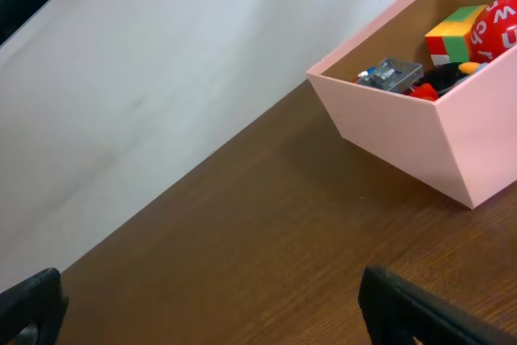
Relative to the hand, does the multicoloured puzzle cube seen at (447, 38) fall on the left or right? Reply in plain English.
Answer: With respect to the fingers, the multicoloured puzzle cube seen at (447, 38) is located on the right.
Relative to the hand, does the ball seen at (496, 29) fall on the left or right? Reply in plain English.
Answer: With respect to the fingers, the ball seen at (496, 29) is located on the right.
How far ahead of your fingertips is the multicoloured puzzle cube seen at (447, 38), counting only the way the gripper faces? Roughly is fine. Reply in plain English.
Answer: The forward offset of the multicoloured puzzle cube seen at (447, 38) from the gripper's fingertips along the tool axis is 288 mm.
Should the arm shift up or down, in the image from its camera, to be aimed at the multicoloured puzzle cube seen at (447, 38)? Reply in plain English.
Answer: In this camera frame, the fingers aim at the multicoloured puzzle cube seen at (447, 38) once they move up.
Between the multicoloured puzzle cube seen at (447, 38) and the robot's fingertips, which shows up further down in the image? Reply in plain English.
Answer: In the image, the robot's fingertips appear further down.
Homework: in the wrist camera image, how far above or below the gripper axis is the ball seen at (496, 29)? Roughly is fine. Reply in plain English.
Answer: In the tool frame, the ball seen at (496, 29)'s up/down displacement from the approach line is 66 mm up.
